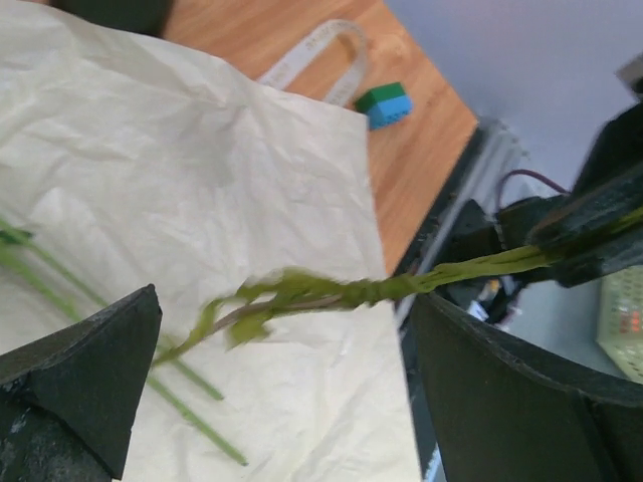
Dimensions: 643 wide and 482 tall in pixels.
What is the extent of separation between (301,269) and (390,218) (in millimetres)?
151

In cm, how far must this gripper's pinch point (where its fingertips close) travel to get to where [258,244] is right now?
25.9

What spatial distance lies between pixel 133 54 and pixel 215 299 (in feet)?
0.717

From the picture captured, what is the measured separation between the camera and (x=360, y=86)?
56.4cm

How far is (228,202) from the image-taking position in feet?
1.278

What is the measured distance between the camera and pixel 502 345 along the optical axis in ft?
0.321

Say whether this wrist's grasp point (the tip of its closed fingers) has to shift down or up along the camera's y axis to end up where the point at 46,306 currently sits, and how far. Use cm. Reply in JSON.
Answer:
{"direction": "down", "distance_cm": 2.7}

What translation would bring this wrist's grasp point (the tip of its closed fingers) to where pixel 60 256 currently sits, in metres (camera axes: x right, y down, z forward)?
(-0.178, -0.008, 0.154)

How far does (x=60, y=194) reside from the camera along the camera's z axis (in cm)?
31.2

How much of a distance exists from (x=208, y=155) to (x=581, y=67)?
562 millimetres

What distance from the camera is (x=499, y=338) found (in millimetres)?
102

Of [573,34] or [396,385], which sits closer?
[396,385]

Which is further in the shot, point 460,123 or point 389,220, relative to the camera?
point 460,123

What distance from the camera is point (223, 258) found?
378 mm

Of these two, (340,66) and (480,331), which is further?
(340,66)

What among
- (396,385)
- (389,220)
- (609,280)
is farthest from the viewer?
(609,280)

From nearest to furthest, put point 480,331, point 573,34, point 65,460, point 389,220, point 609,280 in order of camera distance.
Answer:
point 65,460 < point 480,331 < point 389,220 < point 573,34 < point 609,280

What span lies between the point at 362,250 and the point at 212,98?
0.720ft

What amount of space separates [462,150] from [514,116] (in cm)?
14.4

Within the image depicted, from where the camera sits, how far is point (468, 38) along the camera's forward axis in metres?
0.682

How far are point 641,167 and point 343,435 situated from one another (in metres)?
0.353

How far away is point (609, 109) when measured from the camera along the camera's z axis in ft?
2.183

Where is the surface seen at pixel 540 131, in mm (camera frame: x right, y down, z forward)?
(354, -179, 732)

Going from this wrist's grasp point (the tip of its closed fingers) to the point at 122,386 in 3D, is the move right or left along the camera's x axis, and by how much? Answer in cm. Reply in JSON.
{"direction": "left", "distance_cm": 3.9}

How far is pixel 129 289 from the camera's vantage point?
1.063ft

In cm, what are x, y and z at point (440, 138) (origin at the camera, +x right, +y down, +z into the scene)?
(16.8, -14.7, 63.5)

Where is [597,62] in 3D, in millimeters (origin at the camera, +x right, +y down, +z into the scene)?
(381, -248, 630)
